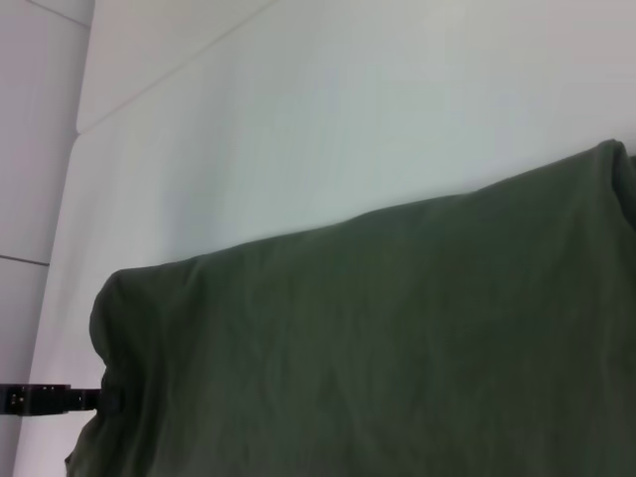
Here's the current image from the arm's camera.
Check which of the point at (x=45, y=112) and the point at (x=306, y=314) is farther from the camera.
the point at (x=45, y=112)
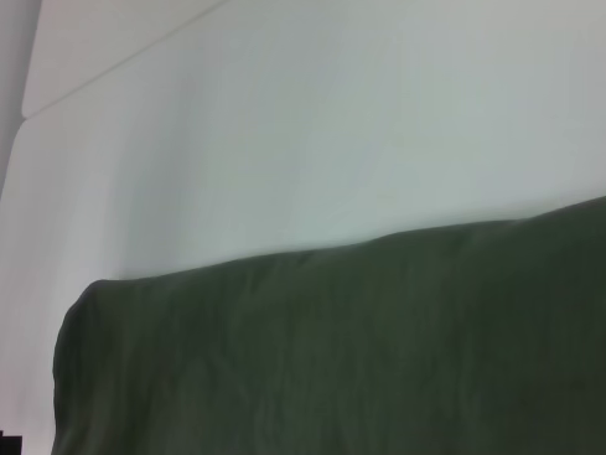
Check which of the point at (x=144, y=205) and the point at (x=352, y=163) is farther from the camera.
the point at (x=144, y=205)
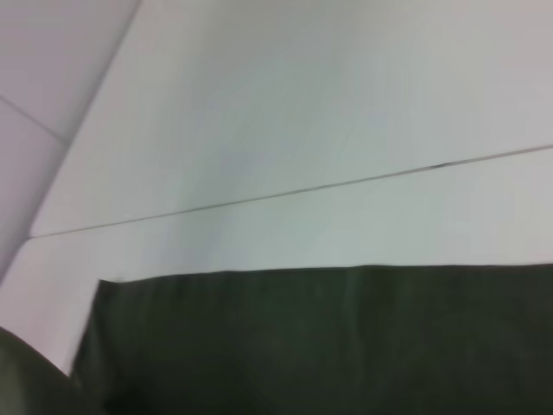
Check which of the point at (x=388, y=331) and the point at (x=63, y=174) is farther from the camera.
the point at (x=63, y=174)
